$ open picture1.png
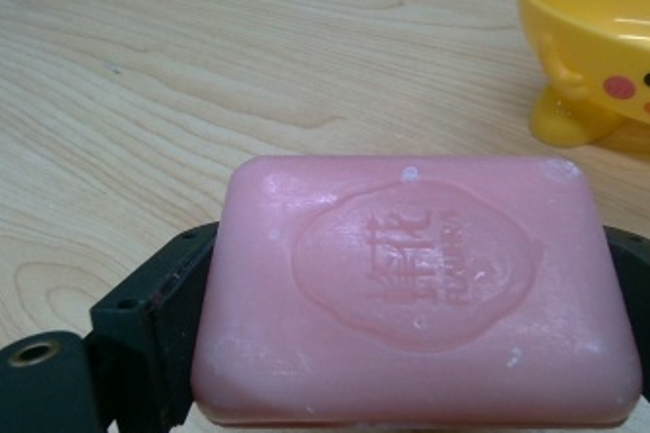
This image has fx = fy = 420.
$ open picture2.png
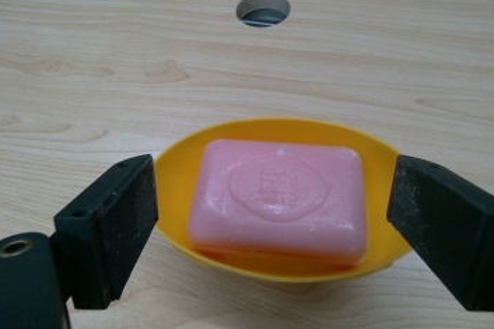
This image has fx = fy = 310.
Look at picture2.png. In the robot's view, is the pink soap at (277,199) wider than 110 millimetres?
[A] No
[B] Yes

[A] No

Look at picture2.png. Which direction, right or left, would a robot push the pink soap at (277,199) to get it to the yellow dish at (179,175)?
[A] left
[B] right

[A] left

